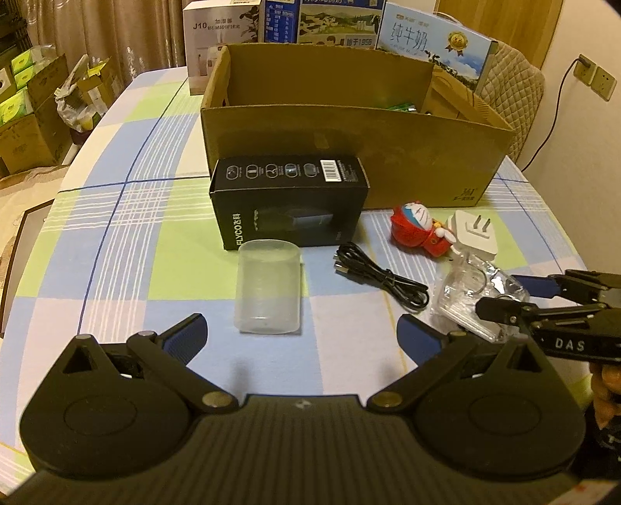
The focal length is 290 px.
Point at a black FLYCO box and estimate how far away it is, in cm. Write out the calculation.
Pixel: (302, 200)
Endpoints: (213, 204), (365, 197)
Span in pixels = sqrt((365 - 213)**2 + (204 - 197)**2) = 152 px
Actual span ~ 12.6 cm
Distance from the camera = focal length * actual span / span in pixels = 290 * 12.6 / 152 = 24.0 cm
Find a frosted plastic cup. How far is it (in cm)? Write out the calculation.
Pixel: (268, 267)
Endpoints: (236, 286), (300, 287)
Span in pixels = sqrt((300 - 236)**2 + (287 - 286)**2) = 64 px
Actual span ~ 5.5 cm
Distance from the camera = focal length * actual span / span in pixels = 290 * 5.5 / 64 = 24.9 cm
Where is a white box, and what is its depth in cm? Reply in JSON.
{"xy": [212, 23], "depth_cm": 36.5}
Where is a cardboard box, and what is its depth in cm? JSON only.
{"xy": [443, 158], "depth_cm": 26.9}
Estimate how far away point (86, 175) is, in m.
0.328
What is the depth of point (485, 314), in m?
0.188
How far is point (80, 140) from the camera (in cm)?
81.5
